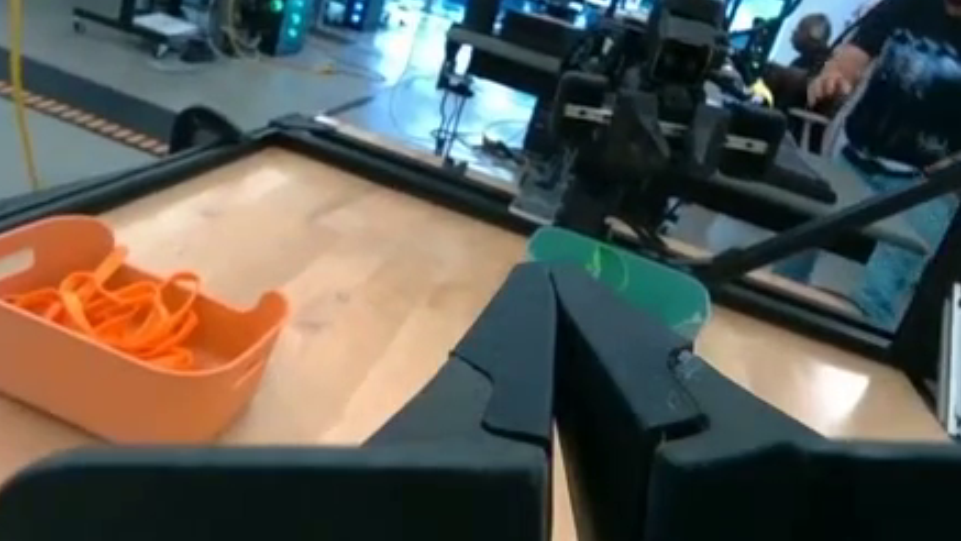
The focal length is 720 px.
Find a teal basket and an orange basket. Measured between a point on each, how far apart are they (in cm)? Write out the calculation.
Teal basket: pixel (656, 286), depth ~ 63.1 cm
Orange basket: pixel (137, 403), depth ~ 32.7 cm
Offset across the image ~ 31.5 cm
Depth offset = 63.1 - 32.7 = 30.4 cm
Straight-line distance = sqrt(offset across the image**2 + depth offset**2) = sqrt(31.5**2 + 30.4**2) = 43.8 cm
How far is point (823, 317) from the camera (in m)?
0.76
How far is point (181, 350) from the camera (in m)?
0.39
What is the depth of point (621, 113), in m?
0.58
